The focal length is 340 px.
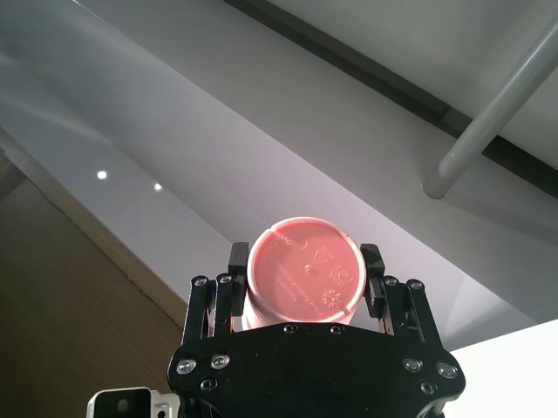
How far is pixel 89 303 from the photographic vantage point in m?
1.07

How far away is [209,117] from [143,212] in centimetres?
53.2

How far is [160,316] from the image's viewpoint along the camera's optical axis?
3.554 feet

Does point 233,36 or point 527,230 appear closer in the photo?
point 527,230

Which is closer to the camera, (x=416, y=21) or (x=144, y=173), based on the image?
(x=416, y=21)

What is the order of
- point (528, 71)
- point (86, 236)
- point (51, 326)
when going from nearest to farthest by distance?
point (528, 71) → point (51, 326) → point (86, 236)

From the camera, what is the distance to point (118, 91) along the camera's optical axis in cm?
105.1

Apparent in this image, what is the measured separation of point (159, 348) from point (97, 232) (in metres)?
0.44

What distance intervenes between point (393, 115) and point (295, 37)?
1.274 feet

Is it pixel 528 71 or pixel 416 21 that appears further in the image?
pixel 416 21

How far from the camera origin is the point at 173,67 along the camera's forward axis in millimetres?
812

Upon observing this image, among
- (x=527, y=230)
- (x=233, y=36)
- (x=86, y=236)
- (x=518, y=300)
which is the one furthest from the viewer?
(x=86, y=236)

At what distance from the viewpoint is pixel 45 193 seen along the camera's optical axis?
3.918ft

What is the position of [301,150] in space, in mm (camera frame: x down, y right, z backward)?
(-131, 43, -721)

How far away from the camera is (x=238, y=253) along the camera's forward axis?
0.17 m

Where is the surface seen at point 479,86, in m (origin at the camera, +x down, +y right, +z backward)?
(-0.281, 0.441, -0.757)

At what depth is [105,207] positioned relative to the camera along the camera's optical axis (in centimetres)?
118.2

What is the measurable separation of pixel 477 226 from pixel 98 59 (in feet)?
3.60

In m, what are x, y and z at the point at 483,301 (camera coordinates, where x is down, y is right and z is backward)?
(0.160, 0.364, -0.613)

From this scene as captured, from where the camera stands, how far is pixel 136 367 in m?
1.00

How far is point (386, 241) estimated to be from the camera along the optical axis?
681 mm

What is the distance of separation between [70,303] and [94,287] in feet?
0.26

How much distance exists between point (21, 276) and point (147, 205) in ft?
1.44
